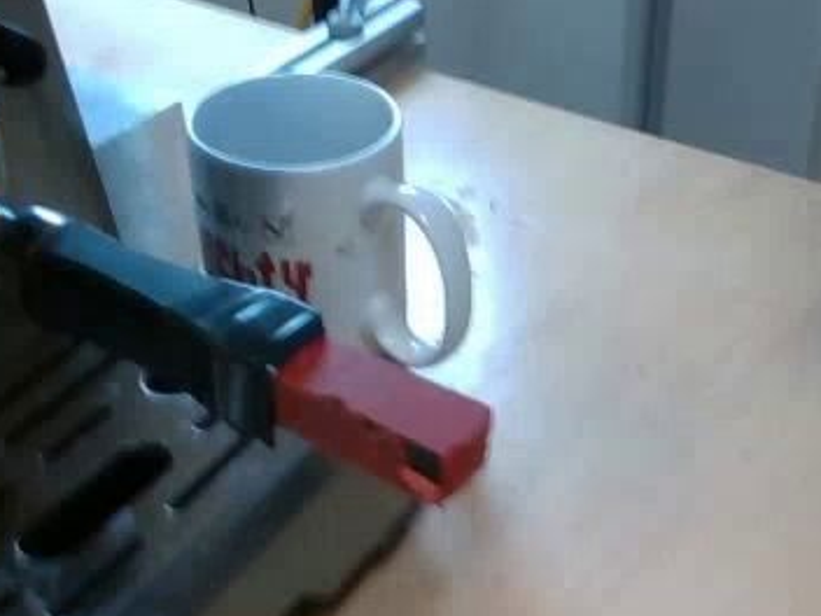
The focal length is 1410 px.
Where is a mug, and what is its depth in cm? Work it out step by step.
Position in the image: (306, 199)
Edge pixels: (201, 238), (451, 208)
Size in the image = √((451 - 201)² + (238 - 208)²) = 252 px
True size ≈ 9.9 cm
Distance from the camera = focal length × true size / size in the image = 1410 × 9.9 / 252 = 55.4 cm
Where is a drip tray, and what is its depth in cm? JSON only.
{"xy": [64, 498], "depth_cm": 42.1}
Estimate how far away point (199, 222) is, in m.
0.540
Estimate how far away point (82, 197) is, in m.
0.491
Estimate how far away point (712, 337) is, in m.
0.596
